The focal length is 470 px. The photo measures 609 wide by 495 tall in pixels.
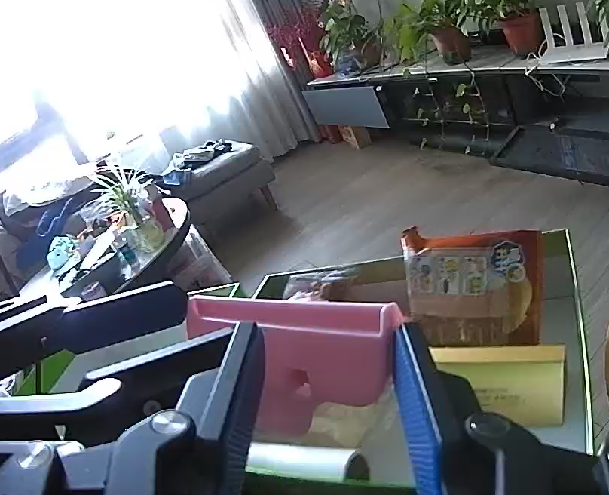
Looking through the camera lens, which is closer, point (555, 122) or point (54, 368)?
point (54, 368)

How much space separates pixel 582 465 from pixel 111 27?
2.743 metres

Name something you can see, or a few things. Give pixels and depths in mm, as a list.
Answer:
- pink holder [303,370]: 138 mm

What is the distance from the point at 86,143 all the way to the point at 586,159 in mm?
2420

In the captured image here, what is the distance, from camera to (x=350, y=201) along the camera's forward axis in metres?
1.899

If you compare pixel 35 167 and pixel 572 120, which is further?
pixel 35 167

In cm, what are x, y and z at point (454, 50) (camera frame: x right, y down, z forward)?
(53.3, -70.1, 148.9)

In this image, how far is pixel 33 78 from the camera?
213.2cm

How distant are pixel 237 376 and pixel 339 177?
6.902 feet

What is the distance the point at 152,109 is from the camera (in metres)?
2.448

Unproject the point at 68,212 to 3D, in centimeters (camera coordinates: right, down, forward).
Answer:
(-91.9, -12.4, 162.7)

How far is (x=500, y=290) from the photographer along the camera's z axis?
30.0 cm

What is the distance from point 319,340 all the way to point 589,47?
4.577 ft

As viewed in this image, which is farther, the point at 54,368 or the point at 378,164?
the point at 378,164

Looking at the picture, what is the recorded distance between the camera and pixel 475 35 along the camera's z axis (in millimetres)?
1430

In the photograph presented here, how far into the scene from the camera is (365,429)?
0.994 feet

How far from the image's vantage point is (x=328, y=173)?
225.7 centimetres

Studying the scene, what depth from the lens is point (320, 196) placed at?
2061 millimetres
